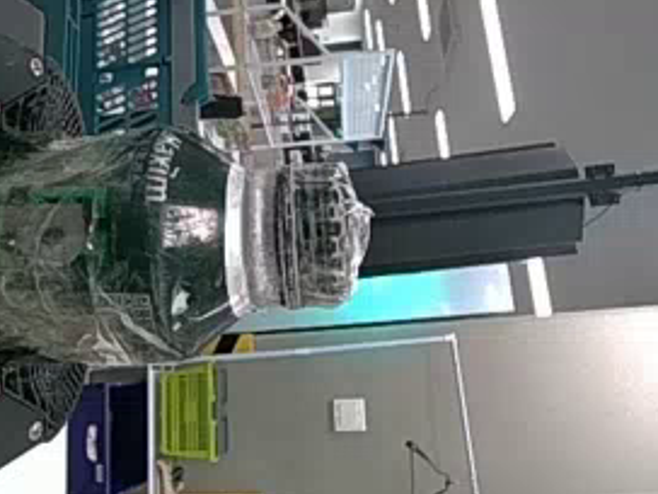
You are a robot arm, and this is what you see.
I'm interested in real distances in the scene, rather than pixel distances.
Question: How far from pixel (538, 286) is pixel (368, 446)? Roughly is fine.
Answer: 2.2 meters.

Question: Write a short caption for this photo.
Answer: Gripper holding a plastic-wrapped bottle in a workspace

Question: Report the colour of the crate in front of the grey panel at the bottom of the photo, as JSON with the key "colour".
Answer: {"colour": "yellow-green"}

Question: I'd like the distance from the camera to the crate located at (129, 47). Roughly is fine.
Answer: 0.6 meters.

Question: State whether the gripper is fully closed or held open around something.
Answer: Held open around an object

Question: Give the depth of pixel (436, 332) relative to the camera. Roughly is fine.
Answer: 2.2 meters.

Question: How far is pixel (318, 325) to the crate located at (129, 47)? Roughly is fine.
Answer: 1.8 meters.

